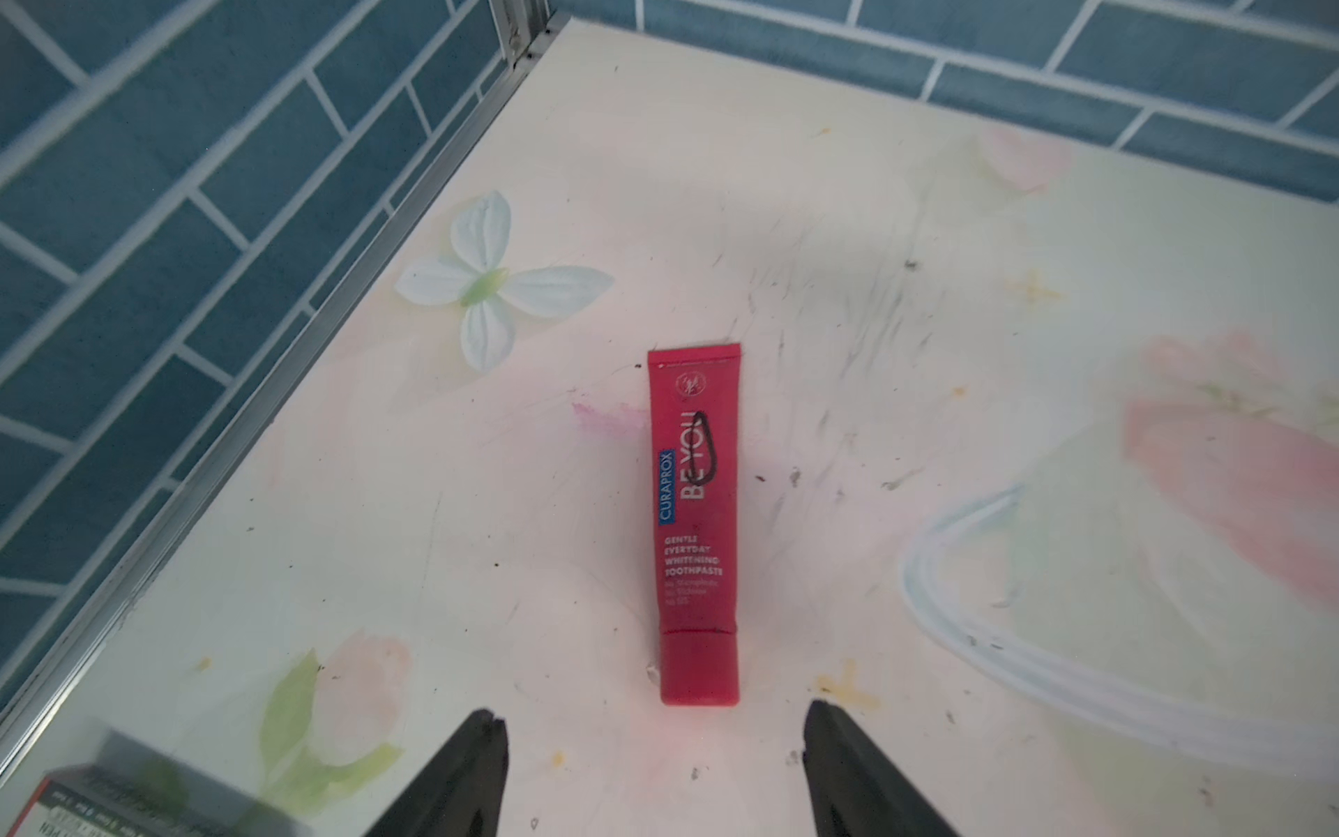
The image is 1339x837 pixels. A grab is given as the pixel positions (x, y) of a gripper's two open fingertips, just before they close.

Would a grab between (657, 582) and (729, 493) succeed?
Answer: No

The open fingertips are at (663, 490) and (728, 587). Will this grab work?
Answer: No

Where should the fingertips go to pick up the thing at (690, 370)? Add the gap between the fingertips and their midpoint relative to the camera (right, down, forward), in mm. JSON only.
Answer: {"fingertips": [[630, 500], [762, 495]], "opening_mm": 59, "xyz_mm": [17, 25, 210]}

